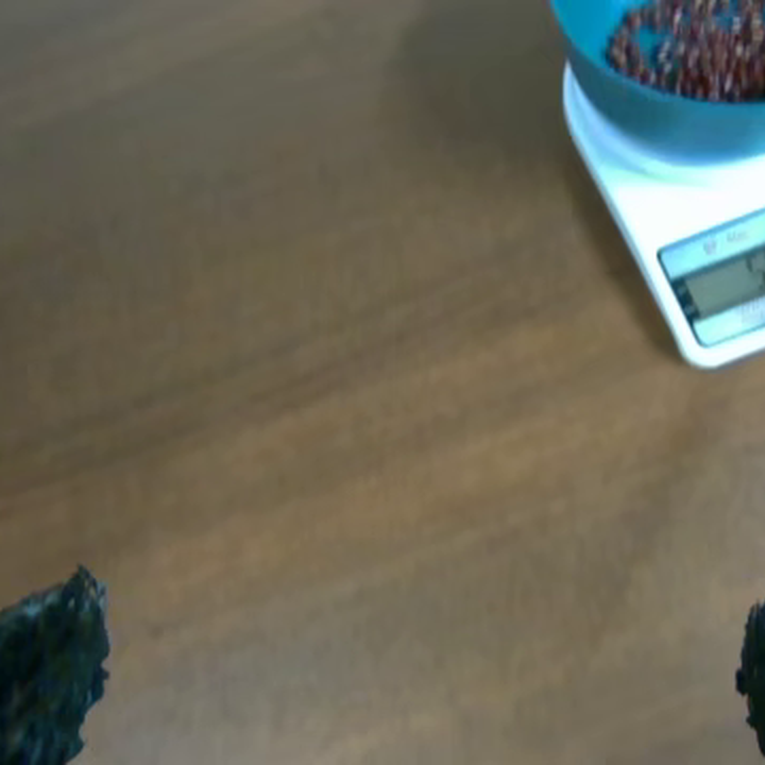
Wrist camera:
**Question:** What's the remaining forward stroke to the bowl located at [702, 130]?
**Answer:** Ignoring sideways offset, the bowl located at [702, 130] is ahead of the fingertips along the gripper's axis by 0.236 m.

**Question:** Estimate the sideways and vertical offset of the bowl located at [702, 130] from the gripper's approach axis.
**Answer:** Aligning the claw with the bowl located at [702, 130] in the gripper's own frame takes 0.112 m right and 0.041 m up.

